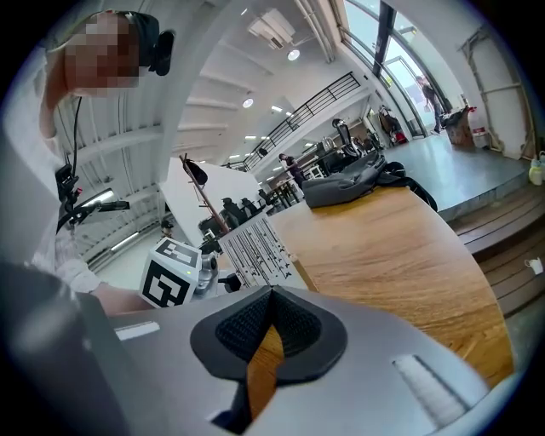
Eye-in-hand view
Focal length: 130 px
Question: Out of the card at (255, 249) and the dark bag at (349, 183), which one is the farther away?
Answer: The farther one is the dark bag.

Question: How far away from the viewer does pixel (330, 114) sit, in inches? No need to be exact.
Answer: Maybe 160 inches.

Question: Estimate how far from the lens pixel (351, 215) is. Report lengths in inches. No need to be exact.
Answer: 13 inches or so.

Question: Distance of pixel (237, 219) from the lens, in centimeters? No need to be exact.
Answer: It's about 268 centimeters away.

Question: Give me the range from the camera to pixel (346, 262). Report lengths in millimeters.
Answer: Roughly 195 millimeters.

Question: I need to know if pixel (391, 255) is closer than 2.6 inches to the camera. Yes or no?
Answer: No

